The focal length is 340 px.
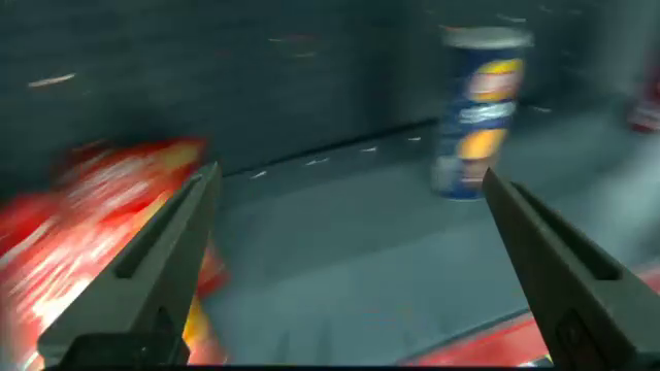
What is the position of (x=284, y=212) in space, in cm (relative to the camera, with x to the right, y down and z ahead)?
(-6.1, 3.2, 46.4)

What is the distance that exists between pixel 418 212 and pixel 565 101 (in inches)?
16.34

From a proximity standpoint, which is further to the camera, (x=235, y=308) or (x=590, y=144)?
(x=590, y=144)

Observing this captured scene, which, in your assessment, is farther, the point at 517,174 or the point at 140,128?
the point at 517,174

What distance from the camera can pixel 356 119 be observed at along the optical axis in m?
0.491

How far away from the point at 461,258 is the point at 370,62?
27.5 centimetres

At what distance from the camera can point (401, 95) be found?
1.637 feet

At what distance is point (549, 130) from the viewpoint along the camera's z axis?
589 millimetres

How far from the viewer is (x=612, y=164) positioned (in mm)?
490

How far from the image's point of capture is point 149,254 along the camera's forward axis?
84 mm

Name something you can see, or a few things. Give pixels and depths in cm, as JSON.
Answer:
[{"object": "standing can", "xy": [480, 113], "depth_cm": 37.9}]

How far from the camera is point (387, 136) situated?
526mm

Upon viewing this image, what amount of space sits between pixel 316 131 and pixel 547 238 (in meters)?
0.406

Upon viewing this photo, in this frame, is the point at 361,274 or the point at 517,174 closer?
the point at 361,274

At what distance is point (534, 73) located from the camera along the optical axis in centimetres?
56.4

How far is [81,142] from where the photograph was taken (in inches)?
15.09

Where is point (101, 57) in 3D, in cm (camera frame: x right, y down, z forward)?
(-23.6, -13.8, 35.1)

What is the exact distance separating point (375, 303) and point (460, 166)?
7.90 inches
